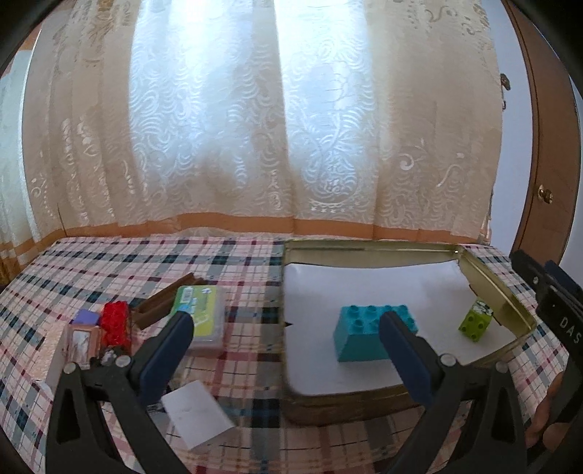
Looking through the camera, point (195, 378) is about 15cm away.
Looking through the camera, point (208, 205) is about 38cm away.
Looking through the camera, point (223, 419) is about 11cm away.
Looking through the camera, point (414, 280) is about 27cm away.
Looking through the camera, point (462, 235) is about 39cm away.
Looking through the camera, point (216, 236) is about 39cm away.
